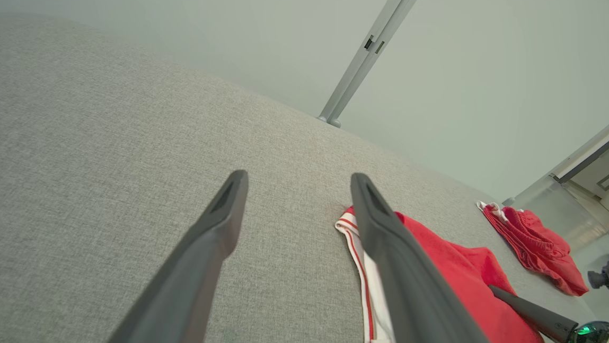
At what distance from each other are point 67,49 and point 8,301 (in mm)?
287

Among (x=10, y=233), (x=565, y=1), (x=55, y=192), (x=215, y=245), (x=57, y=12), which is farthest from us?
(x=565, y=1)

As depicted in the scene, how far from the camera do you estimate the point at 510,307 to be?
30.8 centimetres

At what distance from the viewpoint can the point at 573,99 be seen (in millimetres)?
852

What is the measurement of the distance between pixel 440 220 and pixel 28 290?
42.7cm

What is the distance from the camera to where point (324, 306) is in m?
0.205

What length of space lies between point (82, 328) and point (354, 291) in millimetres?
190

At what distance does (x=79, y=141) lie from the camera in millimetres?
198

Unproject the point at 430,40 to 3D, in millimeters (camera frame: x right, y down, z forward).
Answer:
(332, -348, 688)

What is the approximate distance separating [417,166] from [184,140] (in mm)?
431

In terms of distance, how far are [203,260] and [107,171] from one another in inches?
7.16

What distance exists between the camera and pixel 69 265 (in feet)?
0.474

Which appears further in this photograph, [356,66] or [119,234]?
[356,66]

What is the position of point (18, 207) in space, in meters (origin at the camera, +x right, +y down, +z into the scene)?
(-0.183, 0.023, 0.149)

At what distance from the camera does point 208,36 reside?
2.001 ft

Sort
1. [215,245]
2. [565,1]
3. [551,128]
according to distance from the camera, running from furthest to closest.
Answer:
[551,128] > [565,1] > [215,245]

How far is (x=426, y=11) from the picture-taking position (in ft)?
2.111

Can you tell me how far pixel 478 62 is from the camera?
0.741 metres

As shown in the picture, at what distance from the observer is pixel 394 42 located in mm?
683

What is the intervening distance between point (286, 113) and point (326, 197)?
0.579ft

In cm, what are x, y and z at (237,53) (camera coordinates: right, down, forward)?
(-17.0, -29.9, 64.3)

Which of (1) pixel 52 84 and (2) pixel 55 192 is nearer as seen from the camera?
(2) pixel 55 192
